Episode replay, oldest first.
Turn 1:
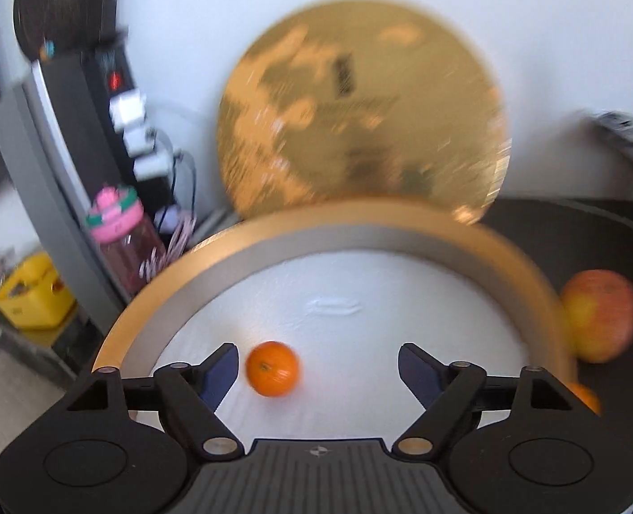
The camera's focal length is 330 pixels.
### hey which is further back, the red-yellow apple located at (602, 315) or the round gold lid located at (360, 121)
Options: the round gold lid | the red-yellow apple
the round gold lid

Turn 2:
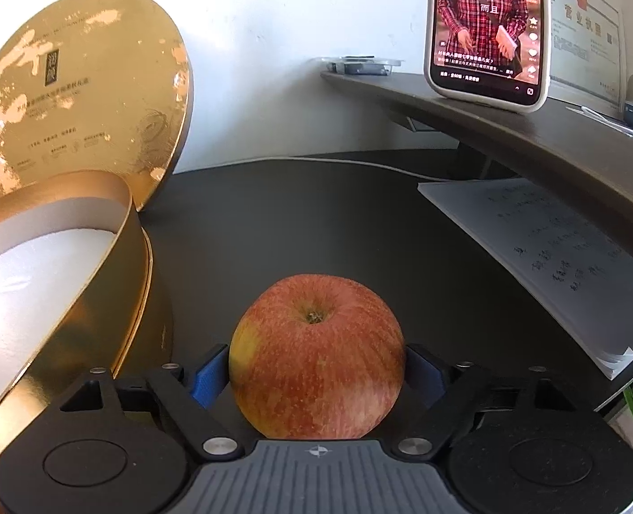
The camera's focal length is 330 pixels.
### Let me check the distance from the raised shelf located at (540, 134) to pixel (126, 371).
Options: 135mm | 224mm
224mm

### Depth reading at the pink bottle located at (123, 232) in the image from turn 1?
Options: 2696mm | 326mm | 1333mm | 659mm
326mm

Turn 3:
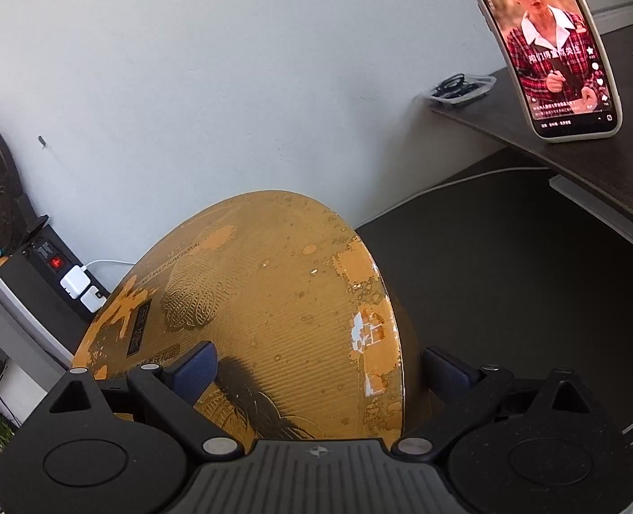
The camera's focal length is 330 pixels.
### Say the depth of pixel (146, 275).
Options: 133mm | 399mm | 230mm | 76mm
230mm

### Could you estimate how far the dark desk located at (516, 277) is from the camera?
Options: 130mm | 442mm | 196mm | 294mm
294mm

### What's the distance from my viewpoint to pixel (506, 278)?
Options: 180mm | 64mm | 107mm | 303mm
303mm

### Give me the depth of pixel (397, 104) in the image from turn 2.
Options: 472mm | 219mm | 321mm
219mm

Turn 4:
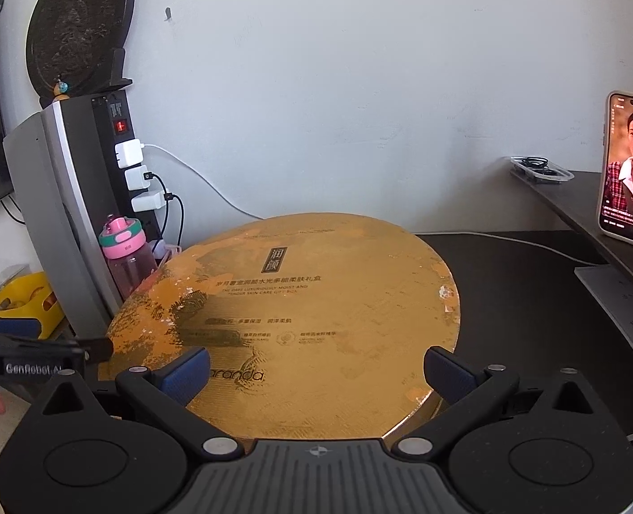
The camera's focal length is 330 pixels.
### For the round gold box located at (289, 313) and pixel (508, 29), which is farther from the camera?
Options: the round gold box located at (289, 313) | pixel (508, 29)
pixel (508, 29)

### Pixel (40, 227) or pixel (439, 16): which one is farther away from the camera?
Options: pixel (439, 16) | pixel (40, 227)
pixel (40, 227)

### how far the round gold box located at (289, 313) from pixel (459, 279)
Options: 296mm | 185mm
296mm

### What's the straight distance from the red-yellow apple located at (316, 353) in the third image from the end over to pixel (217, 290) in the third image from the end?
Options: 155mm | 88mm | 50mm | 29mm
155mm

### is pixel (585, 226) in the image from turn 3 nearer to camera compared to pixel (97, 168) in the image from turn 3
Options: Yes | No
Yes

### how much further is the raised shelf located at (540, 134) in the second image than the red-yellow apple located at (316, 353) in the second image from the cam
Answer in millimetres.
23mm

